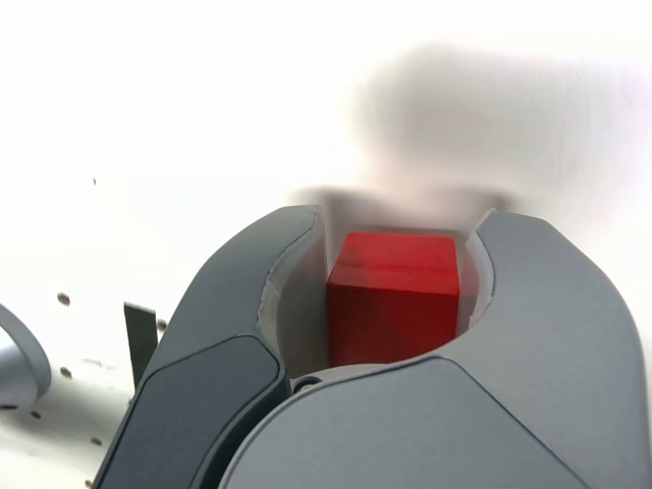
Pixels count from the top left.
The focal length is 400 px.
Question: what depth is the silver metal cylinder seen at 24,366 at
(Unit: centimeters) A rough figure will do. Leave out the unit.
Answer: 25

